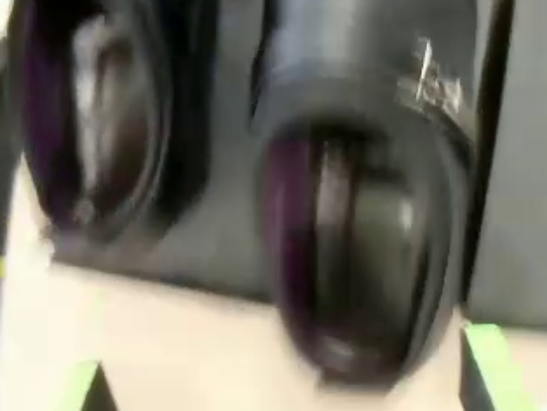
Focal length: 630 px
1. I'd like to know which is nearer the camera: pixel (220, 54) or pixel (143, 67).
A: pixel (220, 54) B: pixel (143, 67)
B: pixel (143, 67)
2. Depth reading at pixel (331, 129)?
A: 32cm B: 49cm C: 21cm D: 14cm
C: 21cm
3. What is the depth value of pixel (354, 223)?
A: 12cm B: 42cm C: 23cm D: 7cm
C: 23cm
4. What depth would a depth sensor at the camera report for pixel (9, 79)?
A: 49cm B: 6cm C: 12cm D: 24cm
D: 24cm
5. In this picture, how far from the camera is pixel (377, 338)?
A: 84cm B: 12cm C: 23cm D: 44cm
C: 23cm
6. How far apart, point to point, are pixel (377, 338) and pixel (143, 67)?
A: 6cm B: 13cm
B: 13cm
